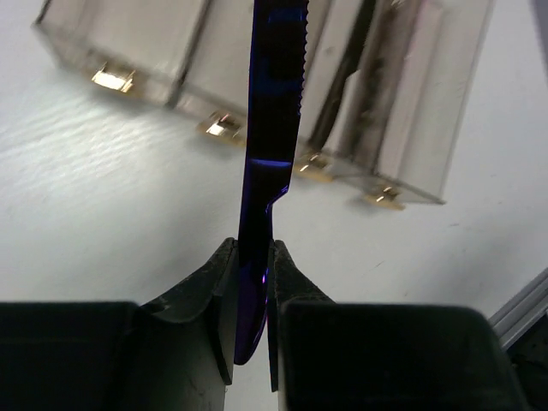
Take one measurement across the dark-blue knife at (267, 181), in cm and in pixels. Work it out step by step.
Real size ≈ 1.8 cm
Edges: (243, 180), (289, 183)
Size in pixels = √((289 - 243)² + (183 - 180)²) = 46 px
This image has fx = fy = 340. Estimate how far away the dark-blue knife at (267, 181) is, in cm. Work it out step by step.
Depth = focal length · real size / size in pixels = 340 · 1.8 / 46 = 13.3 cm
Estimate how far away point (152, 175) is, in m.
0.263
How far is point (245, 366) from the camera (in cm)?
30.4
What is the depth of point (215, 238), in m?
0.286
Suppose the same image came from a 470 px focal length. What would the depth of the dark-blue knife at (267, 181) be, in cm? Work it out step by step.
Depth = focal length · real size / size in pixels = 470 · 1.8 / 46 = 18.4 cm
